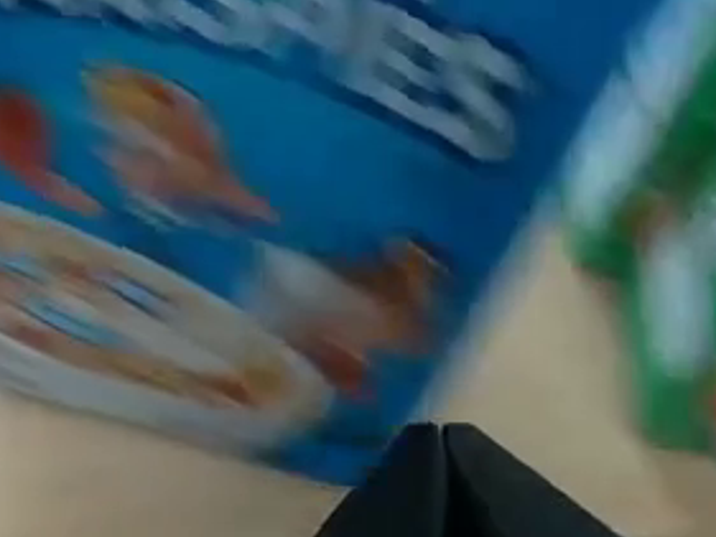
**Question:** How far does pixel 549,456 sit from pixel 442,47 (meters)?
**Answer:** 0.100 m.

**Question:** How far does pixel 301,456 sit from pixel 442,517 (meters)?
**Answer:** 0.058 m.

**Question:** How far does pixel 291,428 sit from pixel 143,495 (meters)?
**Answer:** 0.027 m.

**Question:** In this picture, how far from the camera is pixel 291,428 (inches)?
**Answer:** 4.9 in.

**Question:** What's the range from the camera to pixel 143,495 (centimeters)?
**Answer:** 13.0 cm.

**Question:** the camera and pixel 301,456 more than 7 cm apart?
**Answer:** Yes.

